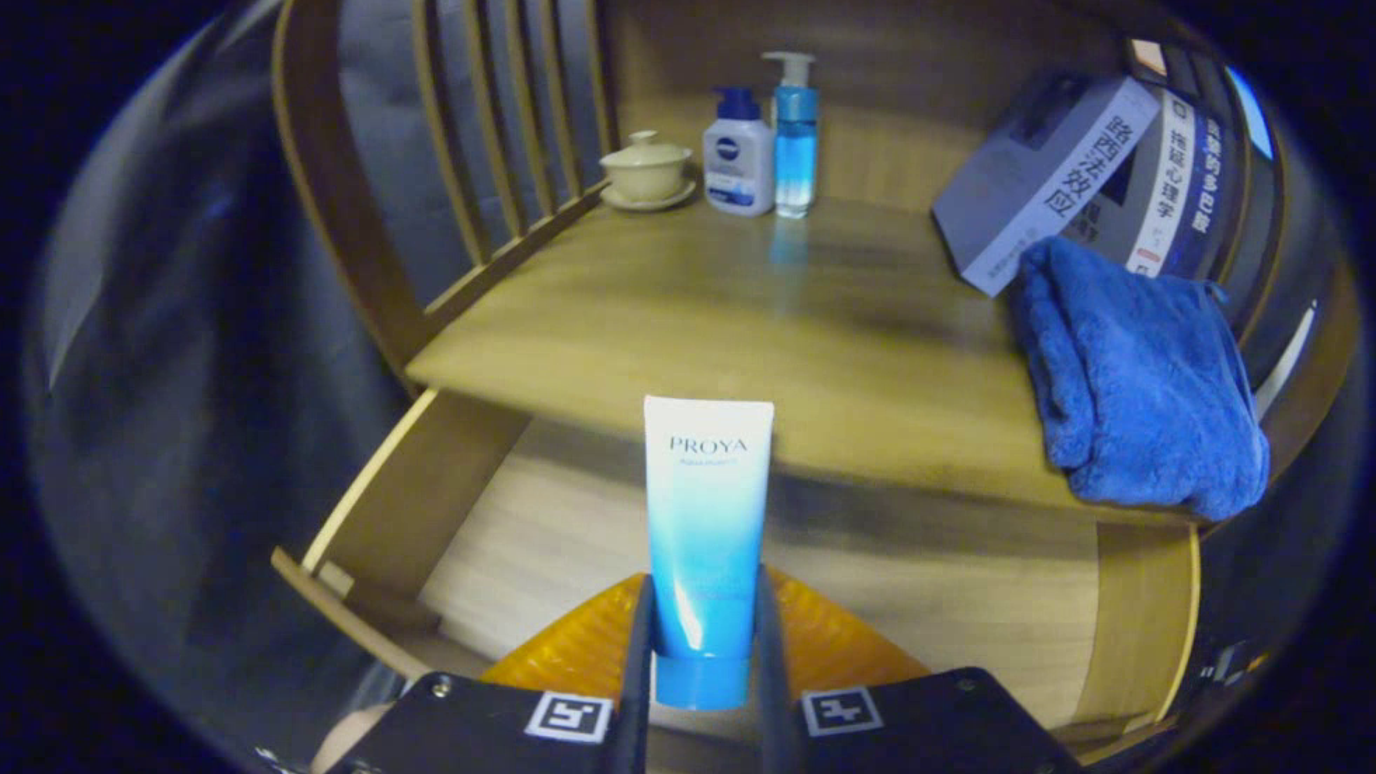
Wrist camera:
### Estimate the width of the white-to-blue tube at [704, 433]: is it below 8 centimetres?
1) Yes
2) No
1

### Look at the white bottle at [735, 139]. Is the white-to-blue tube at [704, 433] farther from the camera than that, or closer?
1) farther
2) closer
2

### Vertical direction only, in the image: which way is the white-to-blue tube at [704, 433] from the white bottle at [735, 139], up or down?
1) down
2) up
1

